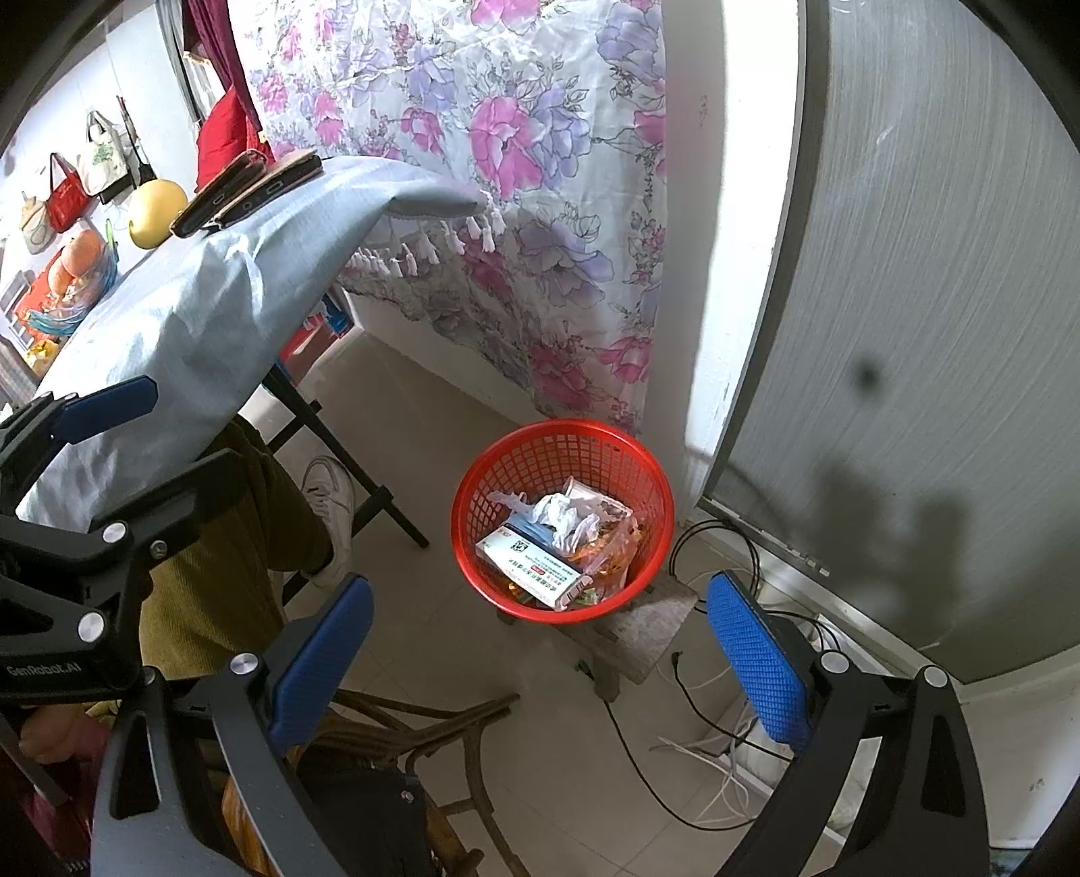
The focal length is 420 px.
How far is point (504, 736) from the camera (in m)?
0.623
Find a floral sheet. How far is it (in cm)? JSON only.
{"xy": [538, 102], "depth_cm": 22.8}
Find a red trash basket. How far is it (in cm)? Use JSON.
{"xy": [530, 461], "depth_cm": 47.4}
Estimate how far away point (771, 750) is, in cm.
44.1
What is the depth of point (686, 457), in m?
0.621
